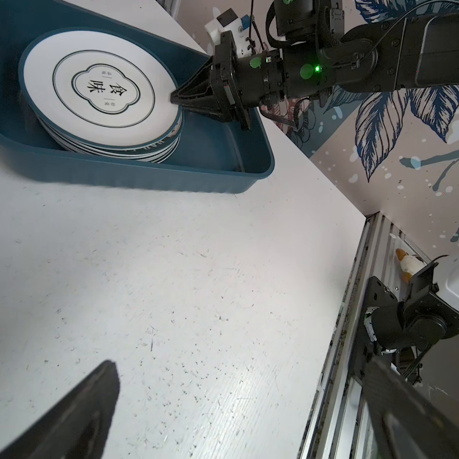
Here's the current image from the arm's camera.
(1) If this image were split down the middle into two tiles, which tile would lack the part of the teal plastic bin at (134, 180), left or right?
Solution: Right
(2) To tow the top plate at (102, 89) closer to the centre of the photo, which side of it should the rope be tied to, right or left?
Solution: Right
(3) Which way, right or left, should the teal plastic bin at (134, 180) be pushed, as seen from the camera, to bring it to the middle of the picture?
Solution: Right
